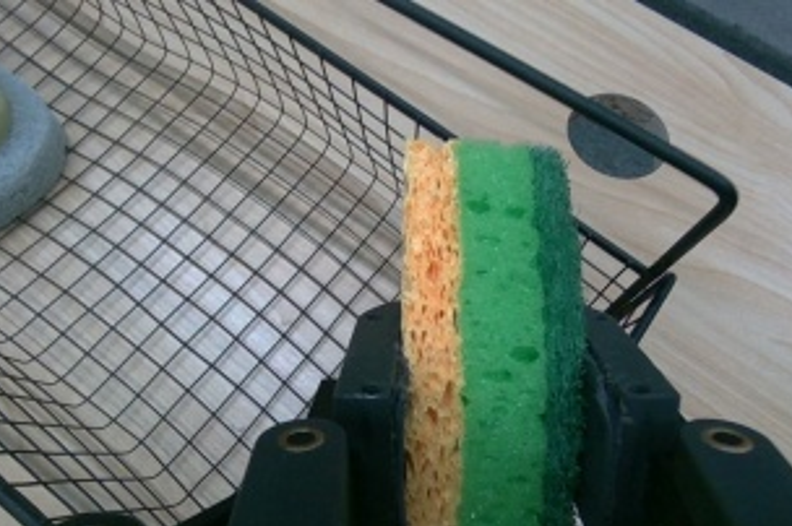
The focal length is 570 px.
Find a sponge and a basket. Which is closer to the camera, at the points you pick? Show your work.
Sponge: at (491, 295), depth ≈ 8.3 cm
Basket: at (108, 339), depth ≈ 21.6 cm
Depths: 8.3 < 21.6
Closer to the camera: sponge
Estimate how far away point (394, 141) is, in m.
0.256
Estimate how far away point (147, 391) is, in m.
0.210
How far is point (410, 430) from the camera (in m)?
0.083
